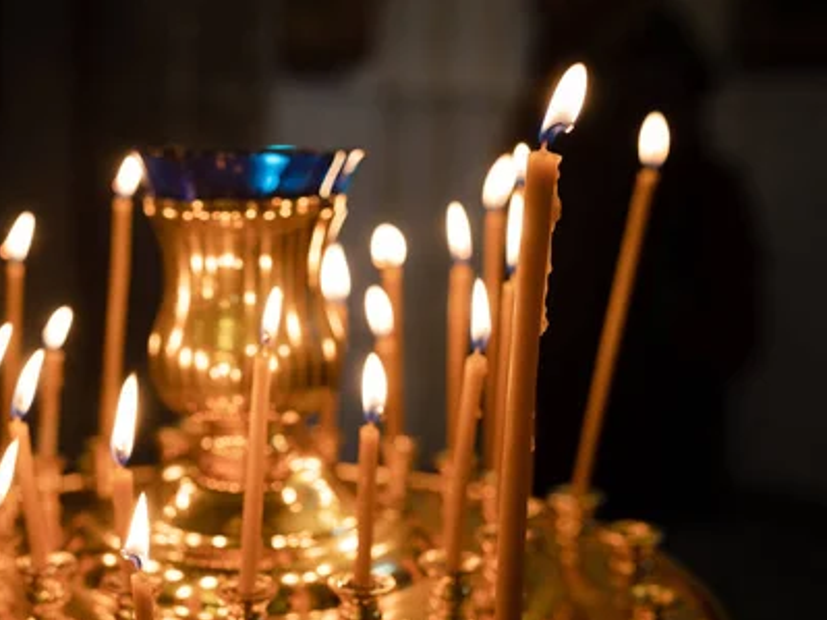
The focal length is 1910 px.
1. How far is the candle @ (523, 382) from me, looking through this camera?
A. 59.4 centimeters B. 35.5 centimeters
A. 59.4 centimeters
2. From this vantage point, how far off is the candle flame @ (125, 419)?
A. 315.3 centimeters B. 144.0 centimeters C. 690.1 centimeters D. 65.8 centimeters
D. 65.8 centimeters
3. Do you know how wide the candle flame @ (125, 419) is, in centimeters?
0.7 centimeters
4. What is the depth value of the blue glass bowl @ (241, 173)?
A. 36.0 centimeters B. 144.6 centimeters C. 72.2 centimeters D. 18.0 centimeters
C. 72.2 centimeters
